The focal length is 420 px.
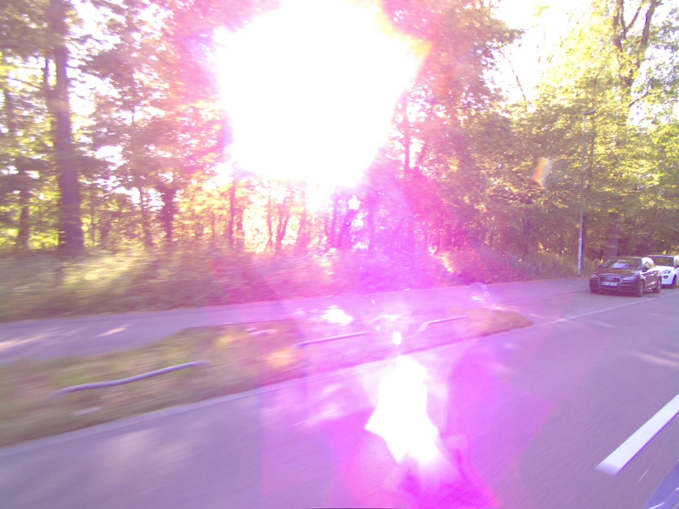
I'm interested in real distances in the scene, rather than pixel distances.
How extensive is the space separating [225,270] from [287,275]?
170cm

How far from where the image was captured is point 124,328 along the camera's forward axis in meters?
7.19

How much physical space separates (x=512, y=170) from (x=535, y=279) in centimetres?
557

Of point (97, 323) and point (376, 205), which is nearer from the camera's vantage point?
point (97, 323)

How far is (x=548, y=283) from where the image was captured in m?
17.2

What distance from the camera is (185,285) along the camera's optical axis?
9562mm

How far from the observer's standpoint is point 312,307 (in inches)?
385

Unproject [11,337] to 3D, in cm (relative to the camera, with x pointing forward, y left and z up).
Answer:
(641, 483, -117)

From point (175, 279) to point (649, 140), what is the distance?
1060 inches

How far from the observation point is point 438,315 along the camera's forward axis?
906 cm

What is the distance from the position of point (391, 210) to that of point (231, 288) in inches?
236

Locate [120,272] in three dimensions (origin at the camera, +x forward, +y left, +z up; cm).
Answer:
(899, 457, -36)

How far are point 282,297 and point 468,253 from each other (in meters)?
9.18

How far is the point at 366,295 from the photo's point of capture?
11.8 m

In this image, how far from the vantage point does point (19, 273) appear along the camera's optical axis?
9019 millimetres

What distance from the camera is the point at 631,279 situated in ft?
47.9

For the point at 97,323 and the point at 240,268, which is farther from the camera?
the point at 240,268

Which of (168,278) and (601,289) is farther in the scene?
(601,289)

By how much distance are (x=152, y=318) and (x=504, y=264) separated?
1491 cm

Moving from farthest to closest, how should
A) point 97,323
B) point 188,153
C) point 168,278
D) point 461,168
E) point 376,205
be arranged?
point 188,153 > point 461,168 > point 376,205 > point 168,278 > point 97,323

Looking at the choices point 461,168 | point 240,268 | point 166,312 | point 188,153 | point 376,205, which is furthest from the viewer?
point 188,153

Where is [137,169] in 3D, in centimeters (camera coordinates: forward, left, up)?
(1653, 777, 318)

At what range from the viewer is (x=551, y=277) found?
19.9 metres
